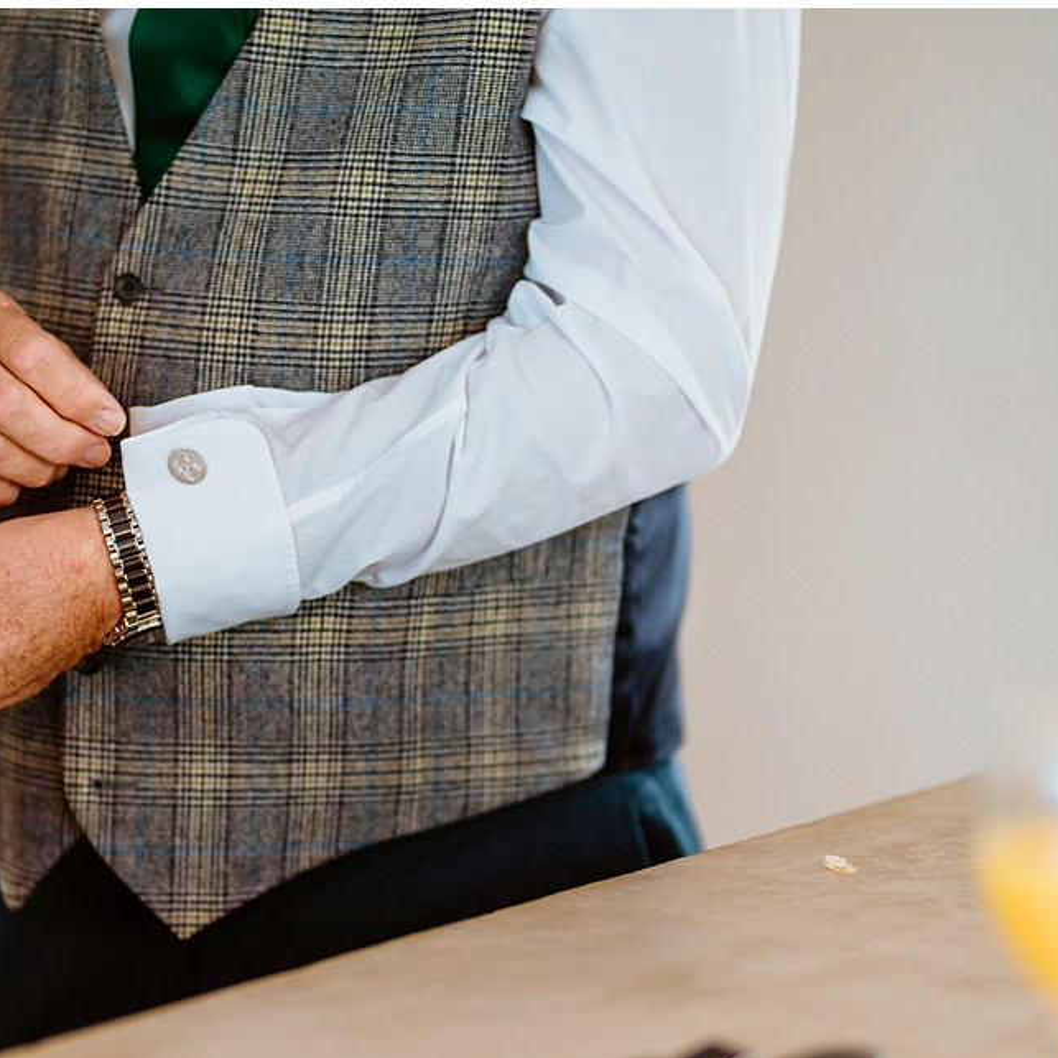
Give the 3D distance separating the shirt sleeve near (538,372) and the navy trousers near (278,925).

around 0.9 feet

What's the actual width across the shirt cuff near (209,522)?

around 0.2 feet

